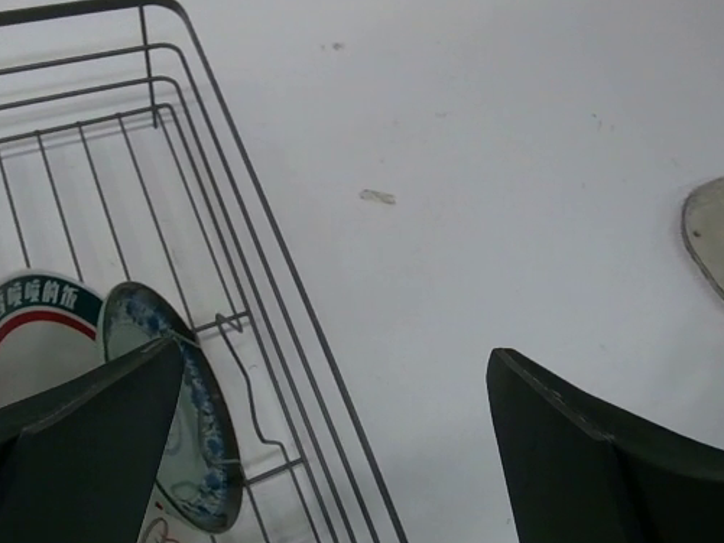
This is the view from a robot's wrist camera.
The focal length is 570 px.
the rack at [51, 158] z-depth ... 0.444 m.
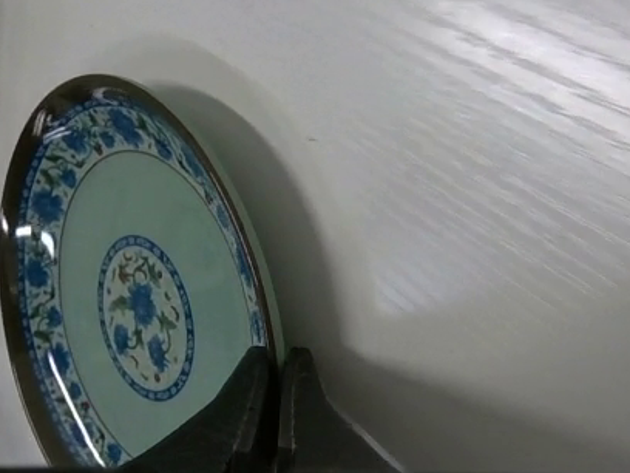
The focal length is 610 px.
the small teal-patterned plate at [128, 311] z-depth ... 0.190 m.
